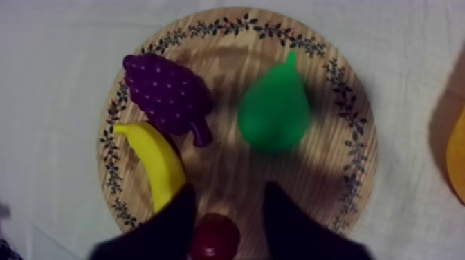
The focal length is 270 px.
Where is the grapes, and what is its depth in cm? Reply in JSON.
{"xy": [166, 93], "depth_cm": 23.6}
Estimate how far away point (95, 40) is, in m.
0.320
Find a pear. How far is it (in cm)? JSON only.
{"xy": [273, 112], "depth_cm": 20.8}
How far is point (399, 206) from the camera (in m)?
0.235
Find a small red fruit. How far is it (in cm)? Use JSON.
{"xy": [216, 235], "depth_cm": 22.8}
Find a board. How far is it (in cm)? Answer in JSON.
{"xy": [349, 173], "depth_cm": 23.6}
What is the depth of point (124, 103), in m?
0.292
